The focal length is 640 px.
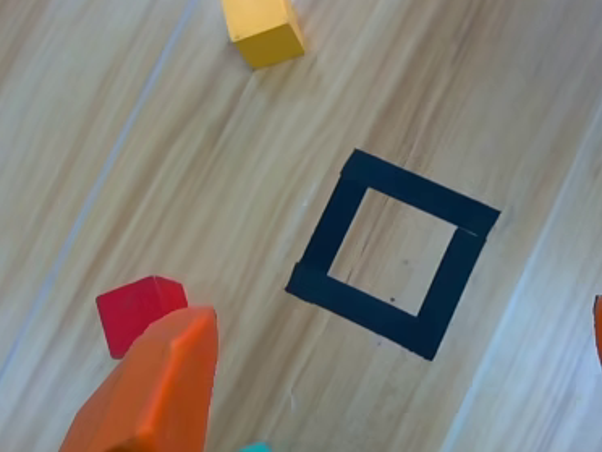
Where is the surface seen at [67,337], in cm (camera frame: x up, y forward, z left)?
(-7.6, 43.8, 15.5)

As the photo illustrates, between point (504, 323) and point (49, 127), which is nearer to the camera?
point (504, 323)

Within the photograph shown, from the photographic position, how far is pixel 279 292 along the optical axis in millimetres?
409

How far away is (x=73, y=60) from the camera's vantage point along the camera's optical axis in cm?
48.5

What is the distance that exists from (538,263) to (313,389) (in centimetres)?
15.8

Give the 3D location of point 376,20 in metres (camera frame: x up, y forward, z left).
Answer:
(0.136, 0.436, -0.051)

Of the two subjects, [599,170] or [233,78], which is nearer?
[599,170]

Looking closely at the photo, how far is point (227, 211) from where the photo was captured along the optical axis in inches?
16.94

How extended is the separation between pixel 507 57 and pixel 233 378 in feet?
0.883

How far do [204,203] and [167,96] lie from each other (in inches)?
3.26

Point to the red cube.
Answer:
(139,313)

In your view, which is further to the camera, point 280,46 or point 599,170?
point 280,46

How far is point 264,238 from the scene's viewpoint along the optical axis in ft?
1.377

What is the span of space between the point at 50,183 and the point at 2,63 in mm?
103

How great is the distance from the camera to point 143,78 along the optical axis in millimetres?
468

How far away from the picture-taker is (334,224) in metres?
0.411

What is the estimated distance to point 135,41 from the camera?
476 mm

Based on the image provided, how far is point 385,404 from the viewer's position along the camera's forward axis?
37.6cm
